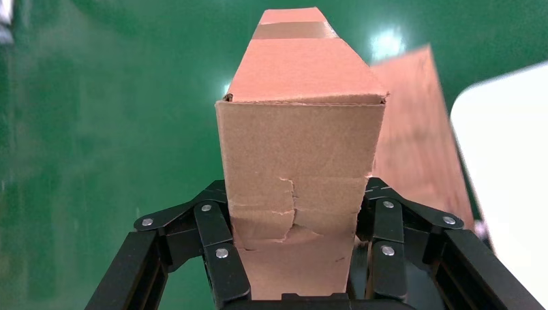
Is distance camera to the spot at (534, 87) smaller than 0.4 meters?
No.
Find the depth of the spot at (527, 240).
Approximately 0.480 meters.
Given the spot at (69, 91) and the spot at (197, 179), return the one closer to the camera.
Going with the spot at (197, 179).
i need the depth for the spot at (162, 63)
0.527 meters or so.
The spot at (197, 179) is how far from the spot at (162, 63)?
Around 0.220 meters.
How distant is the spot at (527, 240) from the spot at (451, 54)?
I get 0.345 meters.
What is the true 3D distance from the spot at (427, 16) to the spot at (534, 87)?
Around 0.218 meters, point to point.
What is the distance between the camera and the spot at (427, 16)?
Around 0.557 meters.
